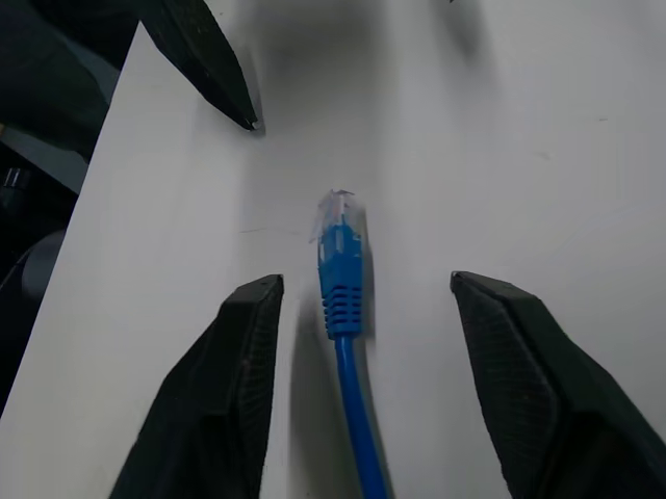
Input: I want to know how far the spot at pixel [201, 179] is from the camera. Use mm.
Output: around 152 mm
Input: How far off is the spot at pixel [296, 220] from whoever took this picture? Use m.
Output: around 0.133 m
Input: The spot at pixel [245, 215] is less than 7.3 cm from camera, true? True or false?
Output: false
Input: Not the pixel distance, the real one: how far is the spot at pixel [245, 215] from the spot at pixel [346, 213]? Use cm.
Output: around 4.1 cm
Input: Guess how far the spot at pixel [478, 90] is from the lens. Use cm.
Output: around 13.6 cm
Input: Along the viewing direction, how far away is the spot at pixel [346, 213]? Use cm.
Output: around 11.7 cm
